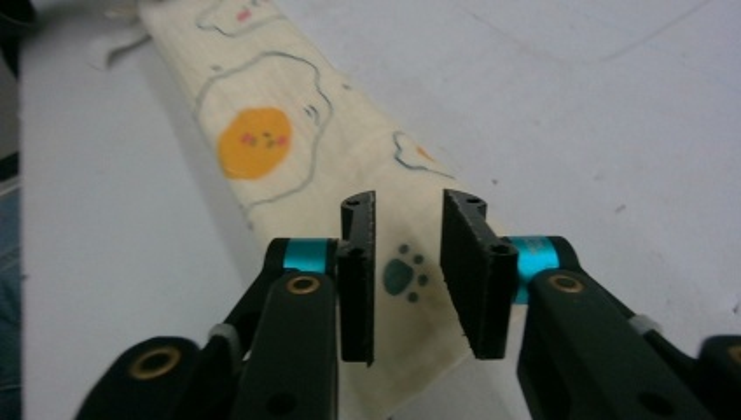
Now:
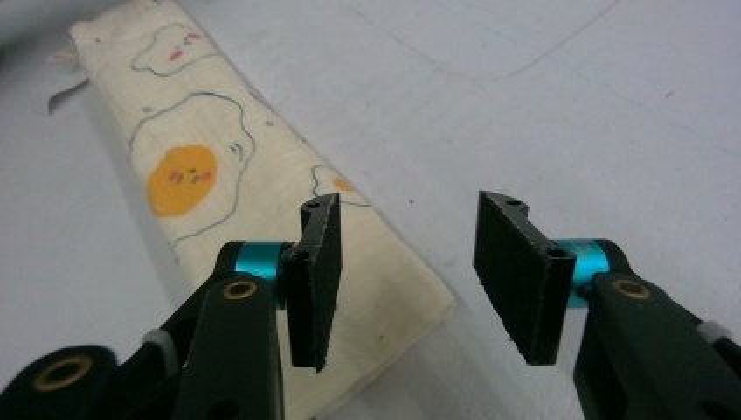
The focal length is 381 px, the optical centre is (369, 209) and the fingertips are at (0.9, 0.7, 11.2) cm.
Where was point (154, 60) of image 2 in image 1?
[221, 19]
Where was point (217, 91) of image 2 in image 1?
[291, 52]
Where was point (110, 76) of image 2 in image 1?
[176, 32]
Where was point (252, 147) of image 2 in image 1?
[329, 111]
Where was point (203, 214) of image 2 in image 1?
[279, 180]
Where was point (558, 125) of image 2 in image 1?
[659, 113]
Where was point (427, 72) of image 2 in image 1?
[509, 51]
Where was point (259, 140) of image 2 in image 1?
[336, 104]
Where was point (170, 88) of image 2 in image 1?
[239, 48]
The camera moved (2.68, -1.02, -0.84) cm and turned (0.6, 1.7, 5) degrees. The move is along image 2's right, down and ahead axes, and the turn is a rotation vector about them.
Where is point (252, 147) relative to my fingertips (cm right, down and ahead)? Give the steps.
Same point in image 1: (329, 111)
Lens distortion: small
Without the rotation = (329, 111) rotated by (-0.6, -1.7, -5) degrees = (309, 119)
Shift in x = 309 - 252 = 57 px
Pixels from centre = 309 - 369 = -60 px
Depth = (focal length * move right - pixels from centre * move ahead) / shift = (381 * 2.68 - (-60) * (-0.84)) / 57 = (1021.08 - 50.4) / 57 = 970.68 / 57 = 17.0 cm
Right of the camera = (x - centre x) * depth / focal length = (252 - 369) * 17.0 / 381 = -5.2 cm
Down from the camera = (y - centre y) * depth / focal length = (147 - 209) * 17.0 / 381 = -2.8 cm
From the fingertips = (right, down, depth) - fingertips = (-5.2, -2.8, 17.0) - (0.9, 0.7, 11.2) = (-6.1, -3.5, 5.8) cm
Is that point where the fingertips would close? no
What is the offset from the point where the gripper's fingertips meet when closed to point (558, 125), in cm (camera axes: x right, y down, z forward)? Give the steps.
Same point in image 1: (659, 113)
Lens distortion: small
Without the rotation = (659, 113) rotated by (-0.6, -1.7, -5) degrees = (632, 95)
Shift in x = 632 - 558 = 74 px
Pixels from centre = 632 - 369 = 263 px
Depth = (focal length * move right - pixels from centre * move ahead) / shift = (381 * 2.68 - 263 * (-0.84)) / 74 = (1021.08 - (-220.92)) / 74 = 1242 / 74 = 16.8 cm
Right of the camera = (x - centre x) * depth / focal length = (558 - 369) * 16.8 / 381 = 8.3 cm
Down from the camera = (y - centre y) * depth / focal length = (125 - 209) * 16.8 / 381 = -3.7 cm
From the fingertips = (right, down, depth) - fingertips = (8.3, -3.7, 16.8) - (0.9, 0.7, 11.2) = (7.4, -4.4, 5.6) cm
Is that point where the fingertips would close? no
